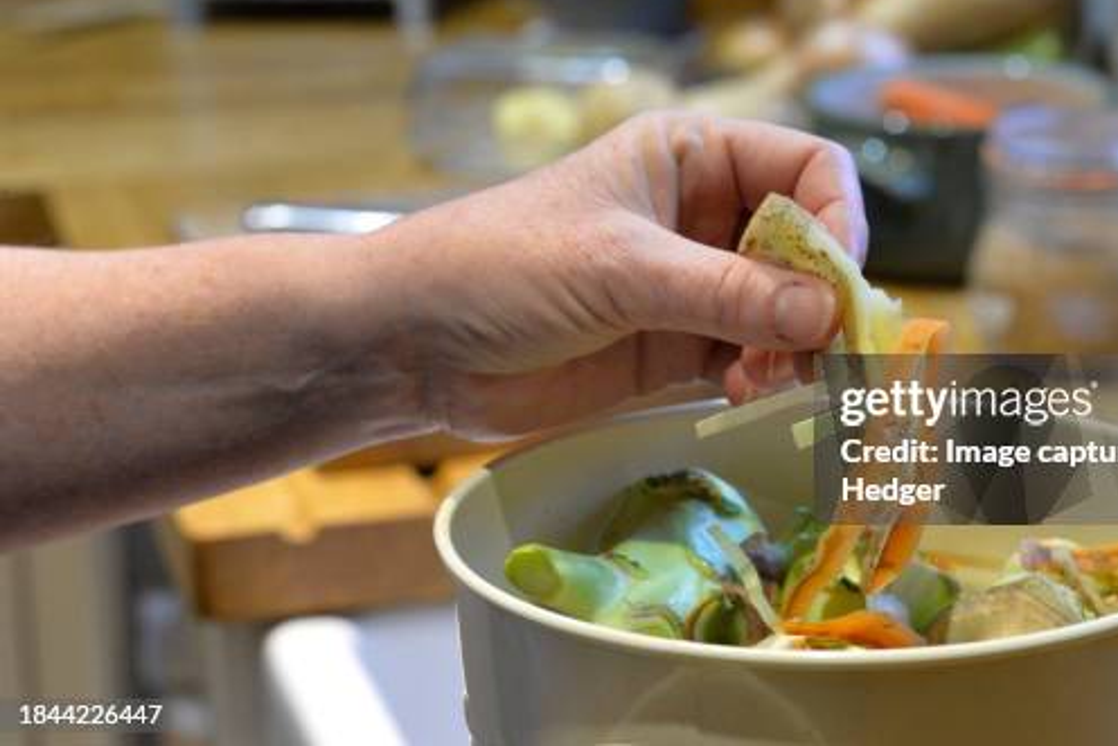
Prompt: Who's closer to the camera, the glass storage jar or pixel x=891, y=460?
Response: pixel x=891, y=460

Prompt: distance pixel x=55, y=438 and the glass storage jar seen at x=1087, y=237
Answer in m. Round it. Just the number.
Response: 0.8

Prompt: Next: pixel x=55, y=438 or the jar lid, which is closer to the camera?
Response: pixel x=55, y=438

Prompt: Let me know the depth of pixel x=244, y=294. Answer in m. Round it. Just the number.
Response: 1.3

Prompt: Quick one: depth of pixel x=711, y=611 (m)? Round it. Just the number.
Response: 1.2

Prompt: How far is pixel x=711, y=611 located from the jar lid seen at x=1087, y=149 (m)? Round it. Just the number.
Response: 0.8

